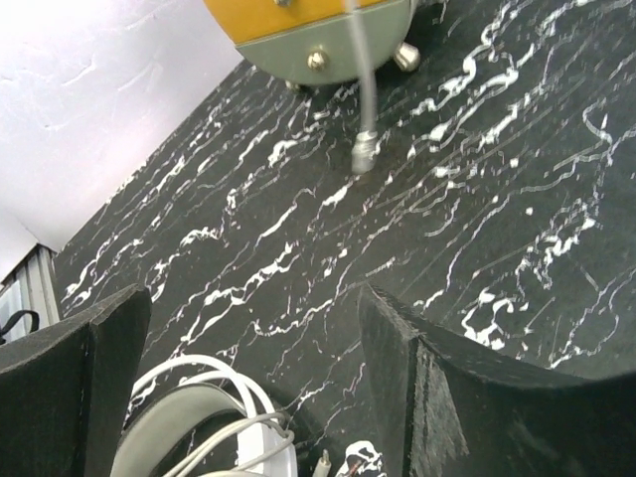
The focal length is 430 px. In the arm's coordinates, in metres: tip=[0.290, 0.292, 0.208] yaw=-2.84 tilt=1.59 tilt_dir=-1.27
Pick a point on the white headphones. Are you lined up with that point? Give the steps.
White headphones: pixel (195, 401)
Spot straight below the gripper: (418, 436)
Error right in the picture ≈ -0.163 m
Error up in the picture ≈ 0.045 m
Picture right, in the arm's axes = (cos(yaw), sin(yaw)) = (cos(-2.84), sin(-2.84)) = (-0.955, -0.297)
Picture up, in the arm's axes = (-sin(yaw), cos(yaw)) = (0.297, -0.955)
Move = error right · picture right + error up · picture up = -0.163 · (-0.955, -0.297) + 0.045 · (0.297, -0.955) = (0.169, 0.005) m
Target = tip + move = (0.290, 0.292) + (0.169, 0.005) = (0.459, 0.297) m
Length of the move = √(0.169² + 0.005²) = 0.169 m
Lined up (within 0.02 m)? 0.169 ≥ 0.02, so no
